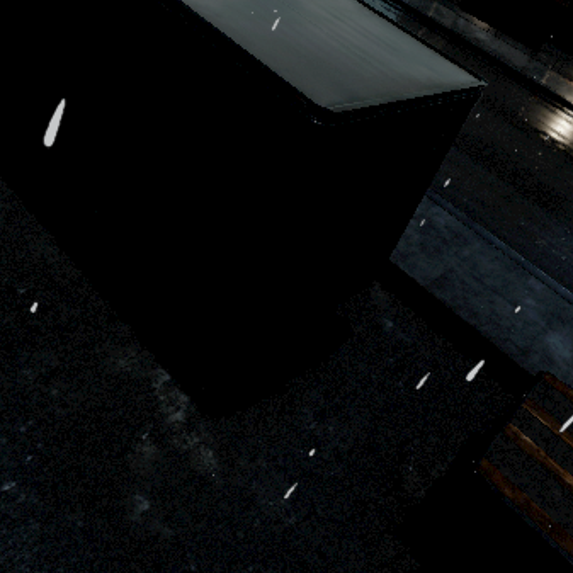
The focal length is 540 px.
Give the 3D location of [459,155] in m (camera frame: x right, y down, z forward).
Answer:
(4.43, -3.31, 13.62)

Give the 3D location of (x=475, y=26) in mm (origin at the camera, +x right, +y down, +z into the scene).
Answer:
(7997, -10922, 22687)

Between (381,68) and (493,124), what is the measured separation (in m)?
12.4

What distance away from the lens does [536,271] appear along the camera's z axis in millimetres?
10194

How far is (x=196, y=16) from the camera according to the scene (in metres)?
4.48

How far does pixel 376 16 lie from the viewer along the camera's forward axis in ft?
20.2

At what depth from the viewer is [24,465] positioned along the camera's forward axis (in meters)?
5.60

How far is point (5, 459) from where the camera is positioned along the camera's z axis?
559 cm

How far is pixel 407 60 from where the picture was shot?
17.7 ft

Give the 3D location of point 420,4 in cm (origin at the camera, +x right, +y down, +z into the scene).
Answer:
(563, -1166, 2247)

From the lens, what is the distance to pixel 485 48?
20.7 metres

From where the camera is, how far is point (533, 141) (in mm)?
15887

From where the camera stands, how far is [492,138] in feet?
49.5
